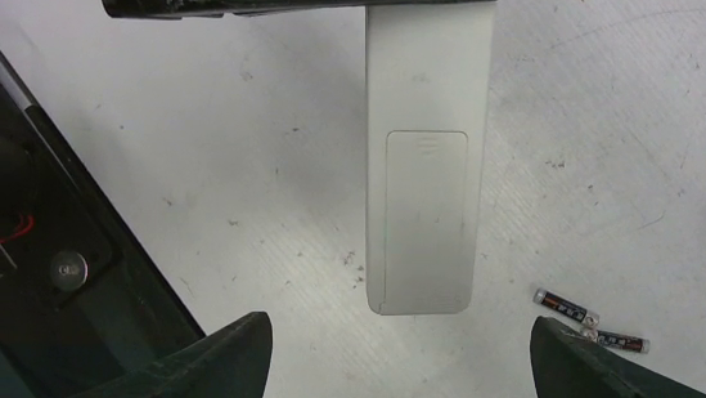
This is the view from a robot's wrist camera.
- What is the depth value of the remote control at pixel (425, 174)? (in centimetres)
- Close to 15.1 centimeters.
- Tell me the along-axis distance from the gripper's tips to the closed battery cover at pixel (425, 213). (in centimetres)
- Still 3.0 centimeters.
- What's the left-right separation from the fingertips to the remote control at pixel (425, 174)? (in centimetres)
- 0.8 centimeters right or so.
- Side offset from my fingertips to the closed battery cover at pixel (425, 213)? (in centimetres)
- From here, 0.8 centimeters right.
